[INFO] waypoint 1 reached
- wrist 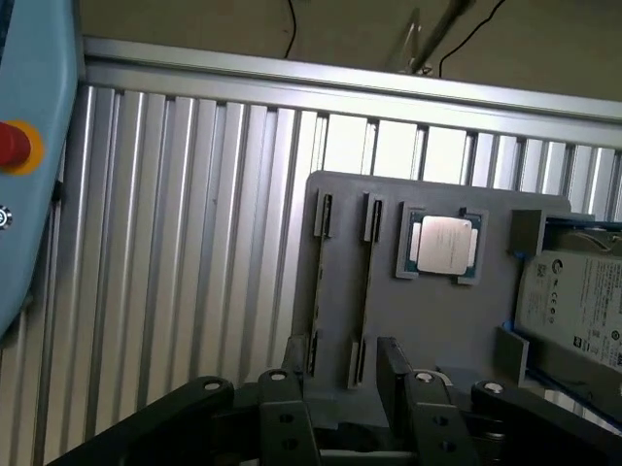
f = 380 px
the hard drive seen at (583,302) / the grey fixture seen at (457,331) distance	0.095 m
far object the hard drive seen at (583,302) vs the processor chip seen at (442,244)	the processor chip
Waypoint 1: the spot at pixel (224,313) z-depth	0.308 m
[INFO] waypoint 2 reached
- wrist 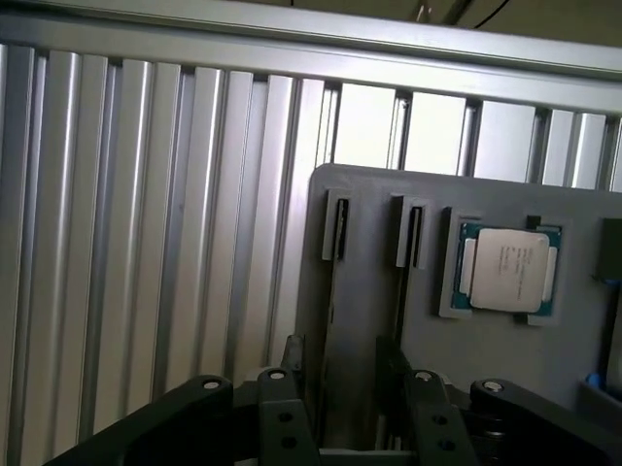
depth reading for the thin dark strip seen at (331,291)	0.186 m
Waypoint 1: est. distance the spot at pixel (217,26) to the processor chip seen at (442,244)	1.113 m
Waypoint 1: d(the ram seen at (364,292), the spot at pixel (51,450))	0.287 m
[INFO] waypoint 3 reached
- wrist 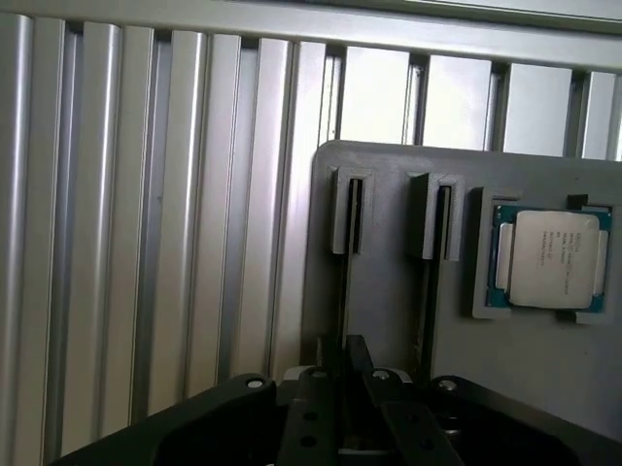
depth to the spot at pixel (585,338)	0.181 m
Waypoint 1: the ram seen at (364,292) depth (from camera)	0.300 m
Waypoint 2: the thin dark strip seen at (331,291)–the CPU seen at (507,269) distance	0.092 m
